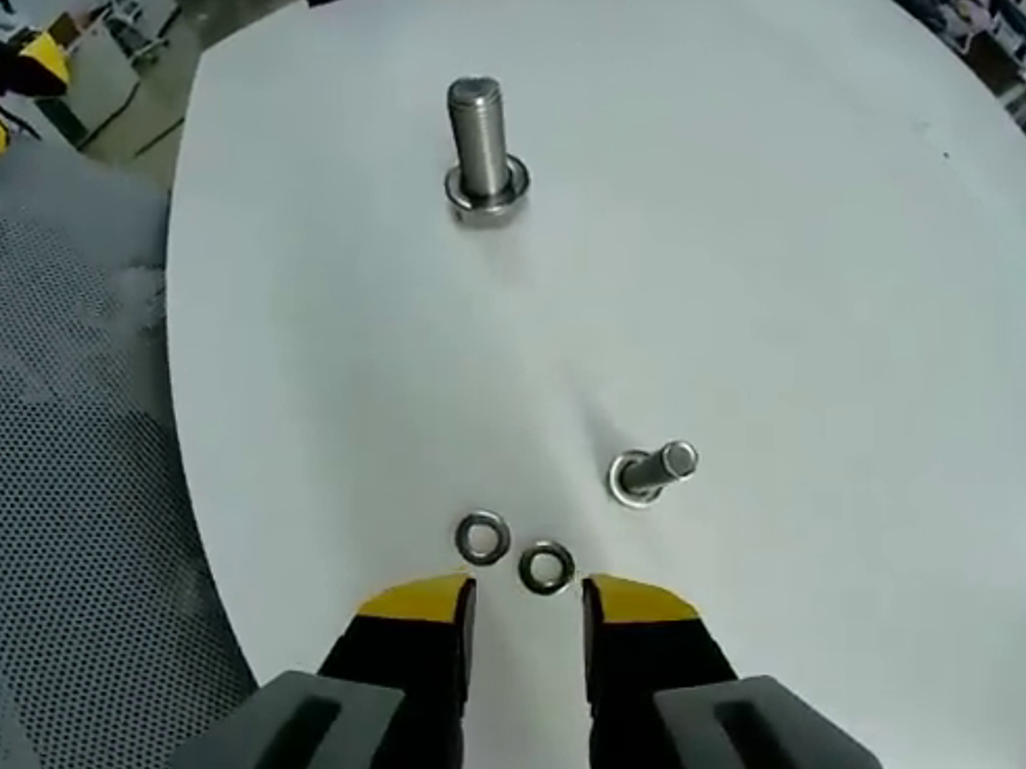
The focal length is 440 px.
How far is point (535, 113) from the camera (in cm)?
21.5
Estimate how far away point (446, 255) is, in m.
0.19
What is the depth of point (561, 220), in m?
0.19
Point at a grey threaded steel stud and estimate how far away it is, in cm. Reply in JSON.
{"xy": [487, 182], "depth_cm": 16.9}
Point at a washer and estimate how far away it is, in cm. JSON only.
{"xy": [479, 517], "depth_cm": 15.6}
